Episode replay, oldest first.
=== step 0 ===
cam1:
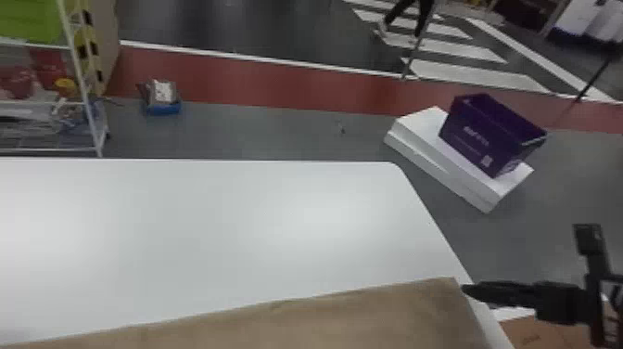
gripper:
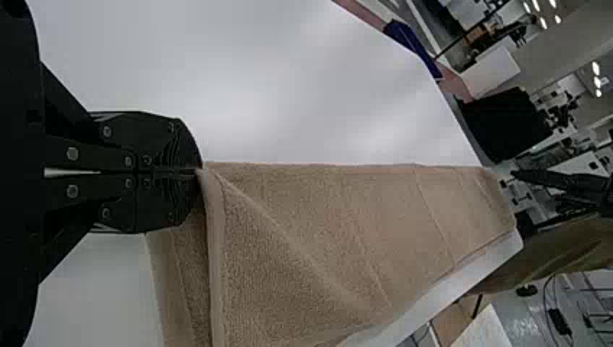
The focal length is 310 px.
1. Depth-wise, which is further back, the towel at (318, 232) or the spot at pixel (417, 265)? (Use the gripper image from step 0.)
spot at pixel (417, 265)
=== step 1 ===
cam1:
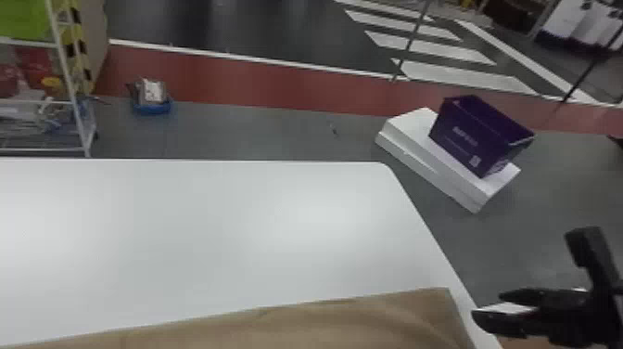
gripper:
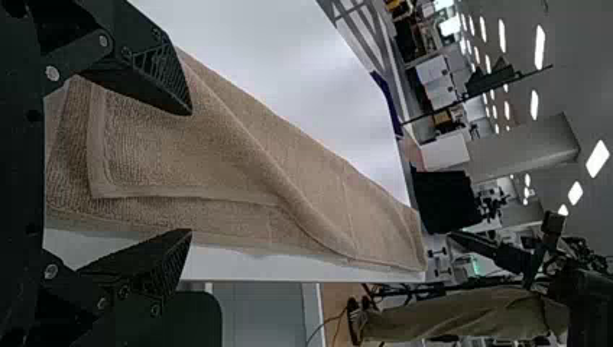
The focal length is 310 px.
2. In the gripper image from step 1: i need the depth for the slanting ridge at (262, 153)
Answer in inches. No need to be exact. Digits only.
13
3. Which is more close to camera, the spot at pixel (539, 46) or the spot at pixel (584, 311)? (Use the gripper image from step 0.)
spot at pixel (584, 311)
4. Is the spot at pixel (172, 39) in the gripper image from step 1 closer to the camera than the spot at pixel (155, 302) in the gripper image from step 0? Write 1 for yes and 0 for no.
0
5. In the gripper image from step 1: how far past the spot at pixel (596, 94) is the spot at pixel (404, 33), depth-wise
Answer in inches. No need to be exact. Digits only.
93
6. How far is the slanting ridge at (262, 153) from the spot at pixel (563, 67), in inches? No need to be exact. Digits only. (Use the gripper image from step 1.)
255
